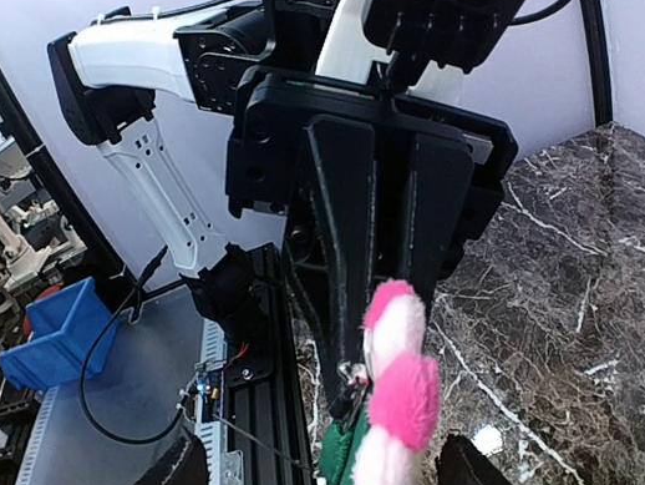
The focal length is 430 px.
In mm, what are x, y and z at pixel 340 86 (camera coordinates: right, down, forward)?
(6, -52, 137)

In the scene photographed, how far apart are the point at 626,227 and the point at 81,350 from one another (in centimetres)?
86.5

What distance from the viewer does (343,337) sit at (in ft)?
0.324

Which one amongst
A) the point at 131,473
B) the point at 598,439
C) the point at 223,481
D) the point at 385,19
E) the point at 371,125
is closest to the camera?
the point at 385,19

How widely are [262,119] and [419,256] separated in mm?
63

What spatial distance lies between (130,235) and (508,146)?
721 millimetres

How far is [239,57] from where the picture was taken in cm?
21.6

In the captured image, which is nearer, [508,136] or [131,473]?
[508,136]

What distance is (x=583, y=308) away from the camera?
42.5cm

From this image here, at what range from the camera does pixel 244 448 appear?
45.0cm

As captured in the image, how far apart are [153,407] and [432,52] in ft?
1.969

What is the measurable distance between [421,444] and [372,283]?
0.046m

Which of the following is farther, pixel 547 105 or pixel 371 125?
pixel 547 105

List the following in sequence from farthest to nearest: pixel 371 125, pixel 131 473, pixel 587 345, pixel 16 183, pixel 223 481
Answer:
pixel 16 183 > pixel 131 473 > pixel 223 481 > pixel 587 345 > pixel 371 125

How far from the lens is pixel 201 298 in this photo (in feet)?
1.670

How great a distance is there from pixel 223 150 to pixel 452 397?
51.1 cm

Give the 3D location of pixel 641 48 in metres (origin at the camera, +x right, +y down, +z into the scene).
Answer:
(0.557, -0.338, 0.544)

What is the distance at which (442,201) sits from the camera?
117 mm

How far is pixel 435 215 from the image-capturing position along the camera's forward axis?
0.378 ft

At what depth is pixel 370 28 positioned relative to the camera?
9.7 cm

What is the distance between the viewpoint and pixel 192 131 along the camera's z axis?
65.6 cm

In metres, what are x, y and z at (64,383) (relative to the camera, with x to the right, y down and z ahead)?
(-0.478, 0.260, 0.660)

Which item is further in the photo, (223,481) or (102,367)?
(102,367)
